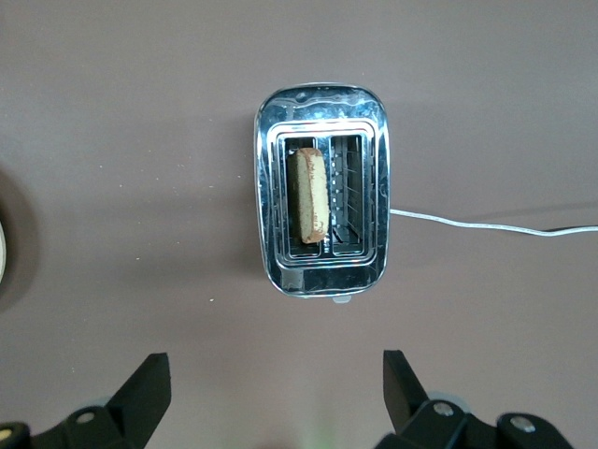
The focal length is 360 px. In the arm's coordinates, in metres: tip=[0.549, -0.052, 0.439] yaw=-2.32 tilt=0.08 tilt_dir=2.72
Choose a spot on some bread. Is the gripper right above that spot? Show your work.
Bread: pixel (306, 164)
Where the gripper would land: (283, 233)
Error right in the image ≈ 0.025 m
Error up in the image ≈ 0.080 m
Image right, in the arm's axes = (cos(yaw), sin(yaw)) = (cos(-2.32), sin(-2.32)) = (-0.681, -0.732)
Image up, in the arm's axes = (-sin(yaw), cos(yaw)) = (0.732, -0.681)
Move = error right × image right + error up × image up = 0.025 × (-0.681, -0.732) + 0.080 × (0.732, -0.681) = (0.042, -0.073) m
New position = tip + move = (0.549, -0.052) + (0.042, -0.073) = (0.591, -0.125) m
Distance to move = √(0.042² + (-0.073)²) = 0.084 m
Lined up (within 0.02 m)? 0.084 ≥ 0.02, so no
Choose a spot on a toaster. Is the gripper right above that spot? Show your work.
Toaster: pixel (337, 119)
Where the gripper would land: (283, 233)
Error right in the image ≈ 0.062 m
Error up in the image ≈ 0.127 m
Image right, in the arm's axes = (cos(yaw), sin(yaw)) = (cos(-2.32), sin(-2.32)) = (-0.681, -0.732)
Image up, in the arm's axes = (-sin(yaw), cos(yaw)) = (0.732, -0.681)
Move = error right × image right + error up × image up = 0.062 × (-0.681, -0.732) + 0.127 × (0.732, -0.681) = (0.051, -0.132) m
New position = tip + move = (0.549, -0.052) + (0.051, -0.132) = (0.600, -0.184) m
Distance to move = √(0.051² + (-0.132)²) = 0.142 m
Lined up (within 0.02 m)? 0.142 ≥ 0.02, so no
